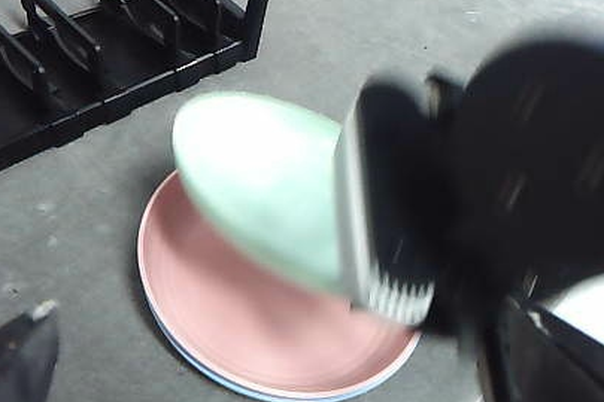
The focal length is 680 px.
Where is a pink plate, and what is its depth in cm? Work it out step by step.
Location: (282, 341)
Edges: (139, 237), (369, 388)
Span in the image = sqrt((369 - 139)^2 + (388 - 237)^2) = 275 px
Real span ≈ 17.4 cm
Depth = focal length * real span / span in the image = 680 * 17.4 / 275 = 43.0 cm
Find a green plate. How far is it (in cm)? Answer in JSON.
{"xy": [252, 152], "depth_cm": 41.9}
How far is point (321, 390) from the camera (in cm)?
41.5
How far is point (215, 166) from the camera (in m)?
0.413
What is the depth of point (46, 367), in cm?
11.7
